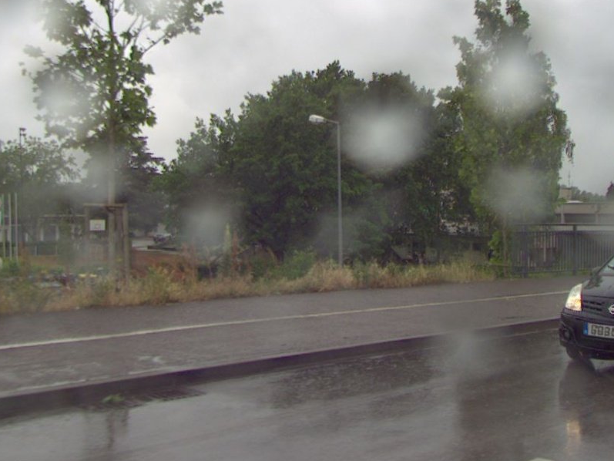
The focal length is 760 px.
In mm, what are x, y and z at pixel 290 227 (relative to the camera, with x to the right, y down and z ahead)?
(-1126, -238, 49947)

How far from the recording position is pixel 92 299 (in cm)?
1154

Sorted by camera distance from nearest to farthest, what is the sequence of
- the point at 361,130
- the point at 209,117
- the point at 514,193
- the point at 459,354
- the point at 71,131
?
1. the point at 459,354
2. the point at 71,131
3. the point at 514,193
4. the point at 209,117
5. the point at 361,130

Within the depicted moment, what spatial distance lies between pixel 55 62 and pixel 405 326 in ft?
25.1

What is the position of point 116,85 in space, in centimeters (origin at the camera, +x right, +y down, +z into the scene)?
(-324, -237, 1279)

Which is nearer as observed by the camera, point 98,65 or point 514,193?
point 98,65

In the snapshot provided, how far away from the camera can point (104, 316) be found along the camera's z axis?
10427mm

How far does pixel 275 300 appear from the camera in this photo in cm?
1272

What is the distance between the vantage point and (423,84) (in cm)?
5334

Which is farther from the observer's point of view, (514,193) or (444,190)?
(444,190)

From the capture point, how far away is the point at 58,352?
804 centimetres

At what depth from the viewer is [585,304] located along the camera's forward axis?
8881mm

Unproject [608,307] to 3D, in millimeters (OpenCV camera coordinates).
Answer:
(3214, 788, 8430)

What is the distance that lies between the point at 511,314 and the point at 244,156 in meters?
40.8

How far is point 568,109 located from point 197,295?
53490mm

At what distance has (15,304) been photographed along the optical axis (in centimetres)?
1105

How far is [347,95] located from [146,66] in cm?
4059

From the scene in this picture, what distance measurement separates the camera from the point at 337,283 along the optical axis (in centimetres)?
1537

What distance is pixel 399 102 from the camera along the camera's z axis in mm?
51084

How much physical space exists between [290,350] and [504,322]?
3.95 metres

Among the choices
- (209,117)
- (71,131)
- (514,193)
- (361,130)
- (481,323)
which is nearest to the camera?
(481,323)

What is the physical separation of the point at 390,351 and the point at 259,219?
37964 millimetres
